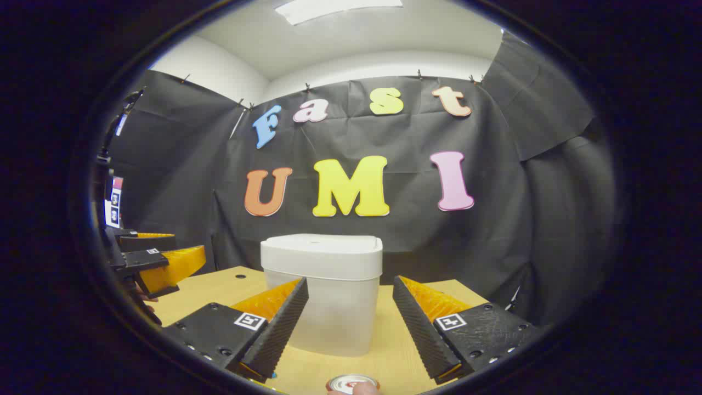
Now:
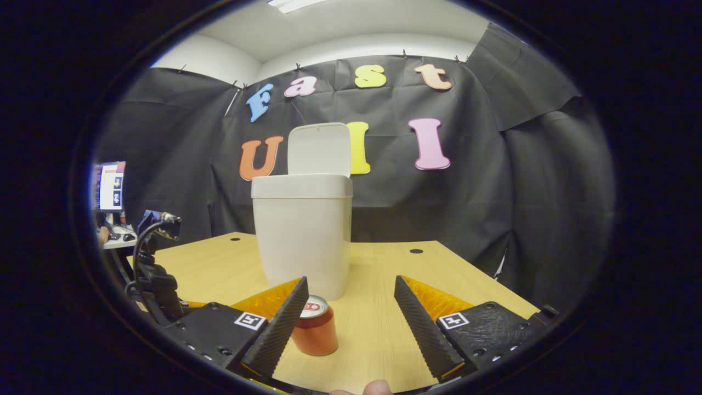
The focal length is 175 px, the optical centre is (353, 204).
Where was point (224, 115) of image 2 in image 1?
[229, 137]
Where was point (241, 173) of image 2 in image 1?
[246, 205]
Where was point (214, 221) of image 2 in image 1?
[218, 253]
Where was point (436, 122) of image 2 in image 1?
[459, 155]
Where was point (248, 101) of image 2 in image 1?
[254, 123]
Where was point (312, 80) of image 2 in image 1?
[324, 103]
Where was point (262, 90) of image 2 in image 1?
[269, 112]
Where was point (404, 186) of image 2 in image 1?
[425, 229]
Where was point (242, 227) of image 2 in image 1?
[248, 264]
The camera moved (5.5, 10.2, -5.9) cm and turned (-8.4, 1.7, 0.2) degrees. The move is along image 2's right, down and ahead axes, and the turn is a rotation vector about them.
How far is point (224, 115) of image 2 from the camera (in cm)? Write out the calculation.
Match in image 1: (229, 137)
Lens distortion: too large to triangulate
Depth by eye ~ 94.1 cm
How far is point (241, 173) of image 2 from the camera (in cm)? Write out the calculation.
Match in image 1: (246, 205)
Lens distortion: too large to triangulate
Depth by eye ~ 91.2 cm
